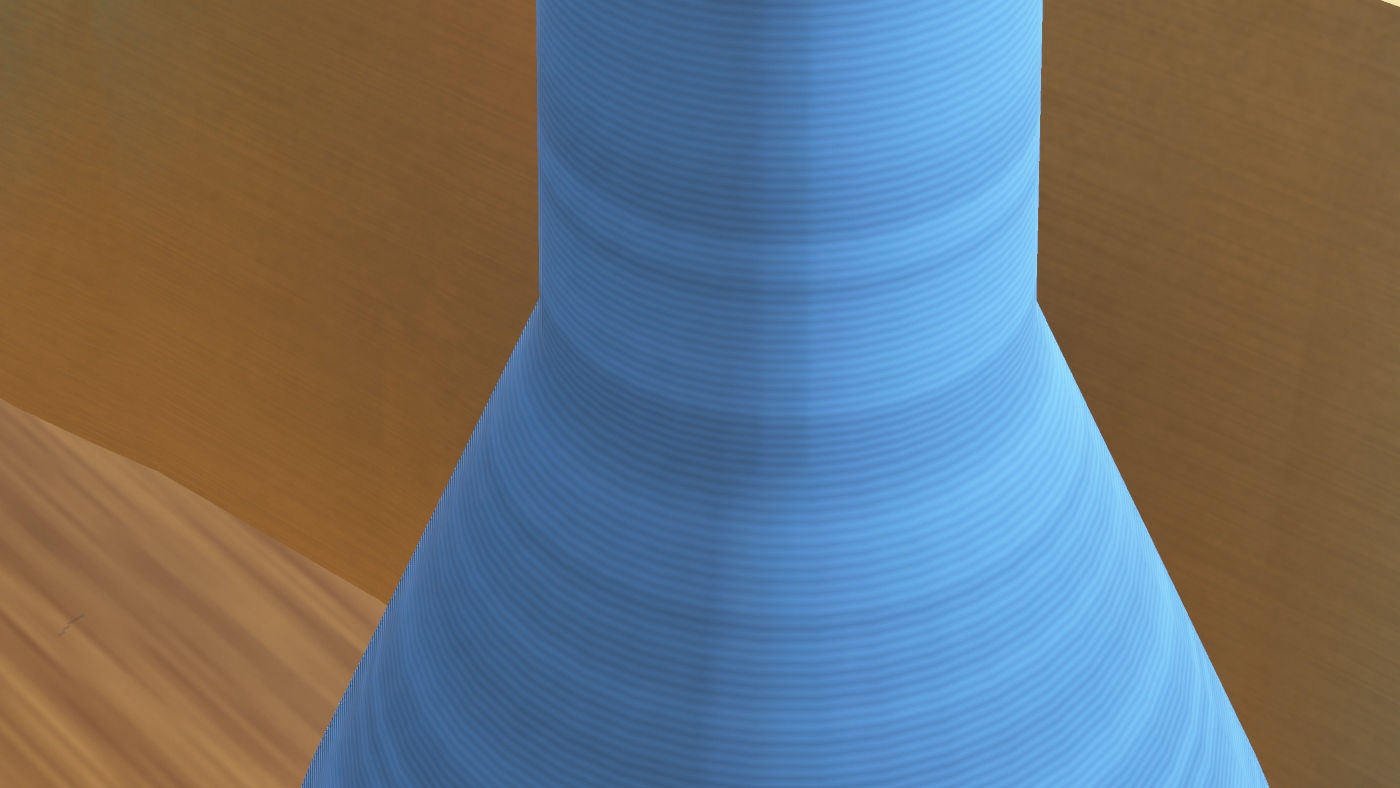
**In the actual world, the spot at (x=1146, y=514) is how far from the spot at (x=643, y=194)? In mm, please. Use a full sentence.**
Going straight from the spot at (x=1146, y=514) to the spot at (x=643, y=194) covers 179 mm.

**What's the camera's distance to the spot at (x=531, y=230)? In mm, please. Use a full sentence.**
The camera sees the spot at (x=531, y=230) at a depth of 385 mm.

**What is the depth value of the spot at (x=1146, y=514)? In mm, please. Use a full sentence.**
The camera depth at the spot at (x=1146, y=514) is 339 mm.

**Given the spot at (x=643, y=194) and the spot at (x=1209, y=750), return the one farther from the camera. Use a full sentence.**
Between the spot at (x=643, y=194) and the spot at (x=1209, y=750), the greater distance from the camera belongs to the spot at (x=1209, y=750).

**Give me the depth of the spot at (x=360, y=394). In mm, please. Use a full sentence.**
In this image, the depth of the spot at (x=360, y=394) is roughly 430 mm.

